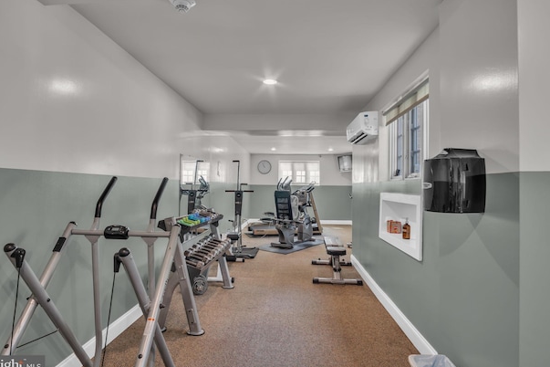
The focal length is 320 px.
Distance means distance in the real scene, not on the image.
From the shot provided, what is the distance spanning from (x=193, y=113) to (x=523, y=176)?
13.9 feet

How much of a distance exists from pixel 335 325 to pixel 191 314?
129 centimetres

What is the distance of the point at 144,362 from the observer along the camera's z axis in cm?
149

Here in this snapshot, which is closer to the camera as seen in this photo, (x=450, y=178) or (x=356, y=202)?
(x=450, y=178)

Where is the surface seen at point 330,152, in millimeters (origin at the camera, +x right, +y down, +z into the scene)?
(1830, -1007, 10462)

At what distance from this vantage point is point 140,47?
2715 mm

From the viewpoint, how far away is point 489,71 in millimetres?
1521

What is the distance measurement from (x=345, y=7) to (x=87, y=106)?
1915 millimetres

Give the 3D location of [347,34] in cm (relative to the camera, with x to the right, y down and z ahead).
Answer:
(56, -114, 242)

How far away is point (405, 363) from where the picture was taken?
7.55 feet

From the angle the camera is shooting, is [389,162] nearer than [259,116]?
Yes

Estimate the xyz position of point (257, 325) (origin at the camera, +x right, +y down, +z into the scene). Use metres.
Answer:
(-0.16, 1.29, 2.89)

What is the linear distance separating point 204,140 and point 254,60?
2586mm

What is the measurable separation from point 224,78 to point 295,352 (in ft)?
9.08

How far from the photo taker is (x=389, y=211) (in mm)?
3484

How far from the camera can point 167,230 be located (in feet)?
9.03

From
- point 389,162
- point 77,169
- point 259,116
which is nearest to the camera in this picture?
point 77,169

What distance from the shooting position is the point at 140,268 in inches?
123

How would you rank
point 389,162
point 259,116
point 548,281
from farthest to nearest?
point 259,116 > point 389,162 > point 548,281

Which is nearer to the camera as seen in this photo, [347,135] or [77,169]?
[77,169]

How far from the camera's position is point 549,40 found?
52.7 inches

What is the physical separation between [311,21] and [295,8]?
202 mm

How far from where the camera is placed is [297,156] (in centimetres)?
1100
